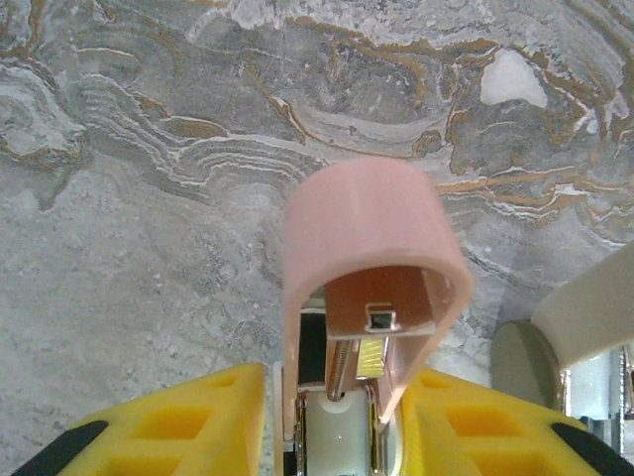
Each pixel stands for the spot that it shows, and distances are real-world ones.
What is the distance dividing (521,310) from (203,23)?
4.77 inches

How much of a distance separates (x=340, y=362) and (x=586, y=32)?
129 mm

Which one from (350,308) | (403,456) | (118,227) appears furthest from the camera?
(118,227)

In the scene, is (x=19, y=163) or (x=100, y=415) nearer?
(x=100, y=415)

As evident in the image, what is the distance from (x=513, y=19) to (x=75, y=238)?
14.0cm

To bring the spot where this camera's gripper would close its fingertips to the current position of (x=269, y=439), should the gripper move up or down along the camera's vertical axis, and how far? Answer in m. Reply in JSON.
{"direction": "down", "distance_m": 0.018}

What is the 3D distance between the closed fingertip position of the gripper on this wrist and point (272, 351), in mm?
18

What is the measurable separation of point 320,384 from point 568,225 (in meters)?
0.090

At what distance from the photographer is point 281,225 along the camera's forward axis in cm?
10.5

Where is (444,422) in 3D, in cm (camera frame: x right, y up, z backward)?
(2.0, -3.0, -6.3)

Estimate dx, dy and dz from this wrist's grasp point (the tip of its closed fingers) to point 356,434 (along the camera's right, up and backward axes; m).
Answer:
(0.006, -0.007, 0.010)

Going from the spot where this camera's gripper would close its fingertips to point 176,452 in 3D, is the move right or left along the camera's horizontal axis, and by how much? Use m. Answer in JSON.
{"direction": "left", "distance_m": 0.023}

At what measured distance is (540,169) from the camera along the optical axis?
0.380 feet

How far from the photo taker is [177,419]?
0.071 metres

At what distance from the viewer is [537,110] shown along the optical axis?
0.383ft

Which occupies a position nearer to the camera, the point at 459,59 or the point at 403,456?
the point at 403,456

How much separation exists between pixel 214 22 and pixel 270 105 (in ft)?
0.091

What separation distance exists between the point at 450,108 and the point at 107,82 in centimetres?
9.5

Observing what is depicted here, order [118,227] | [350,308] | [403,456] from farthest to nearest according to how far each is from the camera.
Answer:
[118,227], [403,456], [350,308]

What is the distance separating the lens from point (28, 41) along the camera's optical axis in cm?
10.0

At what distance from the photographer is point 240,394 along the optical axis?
0.240 feet

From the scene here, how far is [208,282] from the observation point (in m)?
0.102

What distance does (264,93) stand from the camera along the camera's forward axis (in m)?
0.107

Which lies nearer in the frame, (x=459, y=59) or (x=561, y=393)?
(x=561, y=393)

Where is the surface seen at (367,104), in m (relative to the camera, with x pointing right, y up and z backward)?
(0.013, 0.038, -0.110)

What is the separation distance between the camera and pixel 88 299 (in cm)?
9.8

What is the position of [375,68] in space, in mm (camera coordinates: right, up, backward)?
(16, 49, -111)
